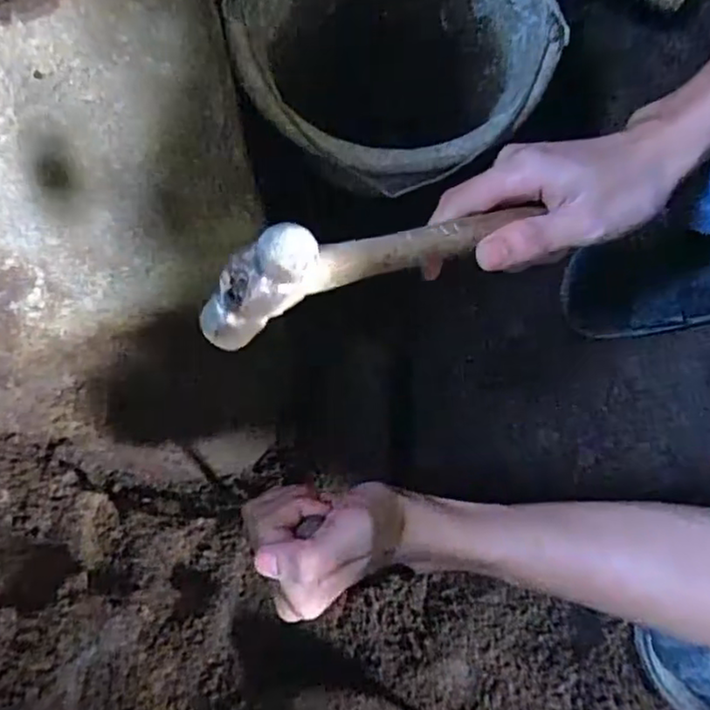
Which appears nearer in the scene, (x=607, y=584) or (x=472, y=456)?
(x=607, y=584)

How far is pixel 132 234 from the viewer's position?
42.4 centimetres

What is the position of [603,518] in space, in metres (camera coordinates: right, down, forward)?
(0.141, 0.090, 0.389)

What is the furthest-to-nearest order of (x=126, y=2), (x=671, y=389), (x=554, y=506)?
(x=671, y=389), (x=554, y=506), (x=126, y=2)

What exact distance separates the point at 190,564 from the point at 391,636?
0.164m

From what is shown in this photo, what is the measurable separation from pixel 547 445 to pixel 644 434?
0.085m

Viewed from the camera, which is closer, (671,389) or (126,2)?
(126,2)

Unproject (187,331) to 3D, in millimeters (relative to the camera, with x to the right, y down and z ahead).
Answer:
(-123, -19, 487)

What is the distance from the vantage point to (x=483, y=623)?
562 mm

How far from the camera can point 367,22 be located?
608mm

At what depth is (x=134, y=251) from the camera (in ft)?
1.419

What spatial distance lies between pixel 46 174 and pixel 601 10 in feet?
1.616

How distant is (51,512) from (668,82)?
2.102 feet

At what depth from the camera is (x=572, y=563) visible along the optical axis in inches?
14.97

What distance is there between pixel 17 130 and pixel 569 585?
1.308 feet

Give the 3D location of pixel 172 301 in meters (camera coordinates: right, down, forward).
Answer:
(-0.129, -0.039, 0.466)

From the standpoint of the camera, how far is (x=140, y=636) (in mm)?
456

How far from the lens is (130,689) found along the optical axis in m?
0.438

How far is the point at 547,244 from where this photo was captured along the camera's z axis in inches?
12.82

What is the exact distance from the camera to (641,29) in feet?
1.874

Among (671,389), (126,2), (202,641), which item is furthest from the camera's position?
(671,389)

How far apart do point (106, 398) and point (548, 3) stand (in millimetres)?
449
